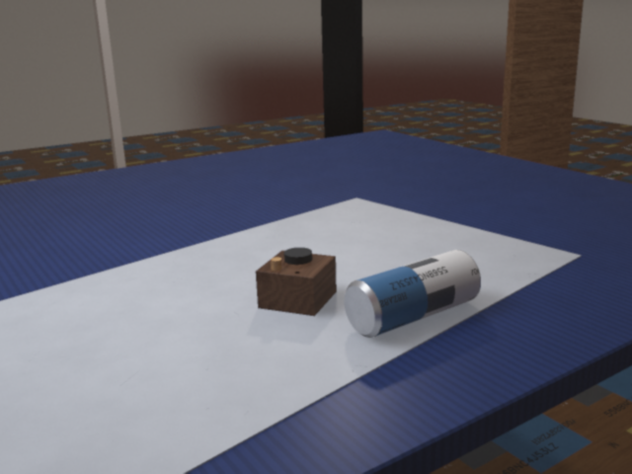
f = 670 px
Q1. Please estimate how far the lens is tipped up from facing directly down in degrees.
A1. 71

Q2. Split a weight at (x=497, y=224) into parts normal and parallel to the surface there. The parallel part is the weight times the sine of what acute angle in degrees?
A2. 0

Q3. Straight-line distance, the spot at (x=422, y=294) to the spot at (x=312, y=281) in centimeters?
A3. 10.6

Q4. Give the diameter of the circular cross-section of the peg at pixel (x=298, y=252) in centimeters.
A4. 2.9

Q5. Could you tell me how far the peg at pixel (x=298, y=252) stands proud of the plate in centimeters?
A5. 0.8

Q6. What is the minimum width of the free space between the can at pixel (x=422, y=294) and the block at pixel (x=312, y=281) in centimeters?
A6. 3.6

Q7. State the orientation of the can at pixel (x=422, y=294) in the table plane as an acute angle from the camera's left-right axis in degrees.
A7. 34

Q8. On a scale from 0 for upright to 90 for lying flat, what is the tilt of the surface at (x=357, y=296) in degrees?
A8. 0

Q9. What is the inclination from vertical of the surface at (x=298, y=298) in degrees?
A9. 0

